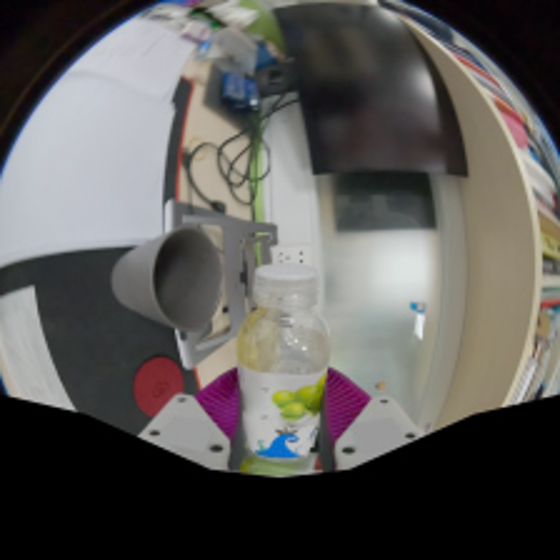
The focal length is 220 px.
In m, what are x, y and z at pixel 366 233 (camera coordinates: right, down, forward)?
(0.174, -0.093, 0.419)

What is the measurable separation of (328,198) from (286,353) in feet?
1.34

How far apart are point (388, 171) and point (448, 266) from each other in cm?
22.6

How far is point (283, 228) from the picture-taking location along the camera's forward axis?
0.45 meters

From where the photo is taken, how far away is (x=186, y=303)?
0.662 feet

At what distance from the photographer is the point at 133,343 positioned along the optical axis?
0.637 feet

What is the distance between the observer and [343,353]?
1.520 feet

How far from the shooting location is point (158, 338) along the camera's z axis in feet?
0.76

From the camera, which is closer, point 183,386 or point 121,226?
point 121,226

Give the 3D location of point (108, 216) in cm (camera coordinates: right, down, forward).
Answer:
(-17.7, -6.4, 16.3)

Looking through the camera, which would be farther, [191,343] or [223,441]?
[191,343]

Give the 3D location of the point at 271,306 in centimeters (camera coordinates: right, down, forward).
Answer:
(-0.5, 1.3, 10.4)

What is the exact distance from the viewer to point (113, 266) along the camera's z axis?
0.17 m

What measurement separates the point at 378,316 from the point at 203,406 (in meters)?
0.42

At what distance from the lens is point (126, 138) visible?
0.520ft

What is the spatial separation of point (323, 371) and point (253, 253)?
0.969 ft

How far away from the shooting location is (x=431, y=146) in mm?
264

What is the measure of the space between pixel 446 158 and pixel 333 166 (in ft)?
0.75

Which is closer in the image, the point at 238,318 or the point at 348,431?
the point at 348,431

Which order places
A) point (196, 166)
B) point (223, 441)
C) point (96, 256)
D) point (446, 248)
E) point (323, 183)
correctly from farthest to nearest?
point (323, 183) > point (446, 248) > point (196, 166) > point (96, 256) > point (223, 441)

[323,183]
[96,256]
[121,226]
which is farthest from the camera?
[323,183]

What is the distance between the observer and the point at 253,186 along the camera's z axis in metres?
0.45

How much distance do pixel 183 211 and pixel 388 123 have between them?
1.233 ft
